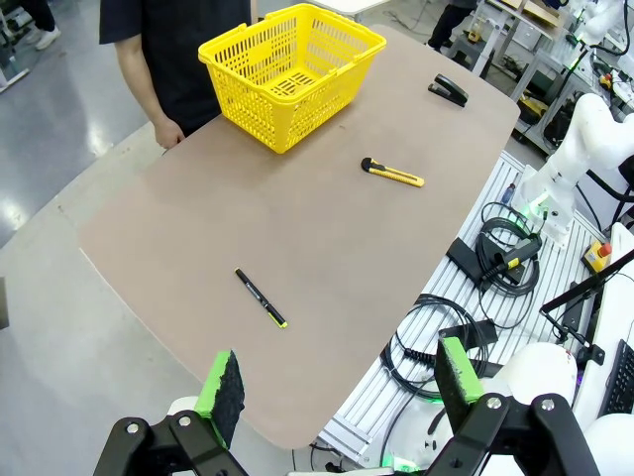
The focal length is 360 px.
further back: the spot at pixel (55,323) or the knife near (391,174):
the spot at pixel (55,323)
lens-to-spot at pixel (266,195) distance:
71cm
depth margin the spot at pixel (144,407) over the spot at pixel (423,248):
55cm
